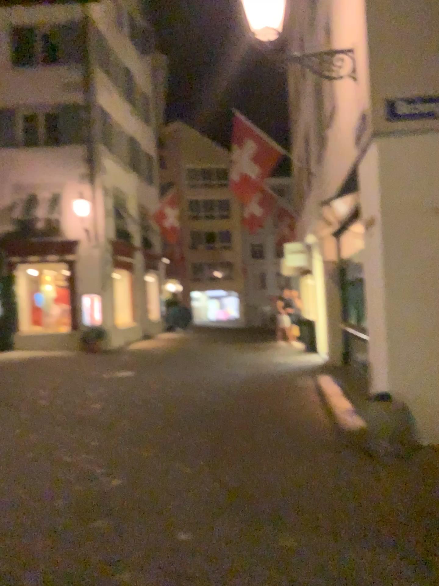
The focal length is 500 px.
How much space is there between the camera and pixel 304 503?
353cm

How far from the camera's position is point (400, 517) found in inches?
130

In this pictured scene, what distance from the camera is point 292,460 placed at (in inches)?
172

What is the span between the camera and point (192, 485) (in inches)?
154

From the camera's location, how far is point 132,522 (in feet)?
11.0

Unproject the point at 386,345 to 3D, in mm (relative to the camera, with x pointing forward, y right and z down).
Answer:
(4781, 1620, 569)

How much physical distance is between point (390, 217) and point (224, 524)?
319 cm

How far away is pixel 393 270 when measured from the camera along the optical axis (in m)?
4.75

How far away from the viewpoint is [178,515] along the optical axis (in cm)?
342

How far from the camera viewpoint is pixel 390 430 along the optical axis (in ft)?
14.9

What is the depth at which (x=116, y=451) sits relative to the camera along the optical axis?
477cm

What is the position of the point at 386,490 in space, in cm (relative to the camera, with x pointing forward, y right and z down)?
(370, 125, 152)

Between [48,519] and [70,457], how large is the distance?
1228 mm

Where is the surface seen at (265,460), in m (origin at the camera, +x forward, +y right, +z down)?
(4.39, 0.41, 1.54)
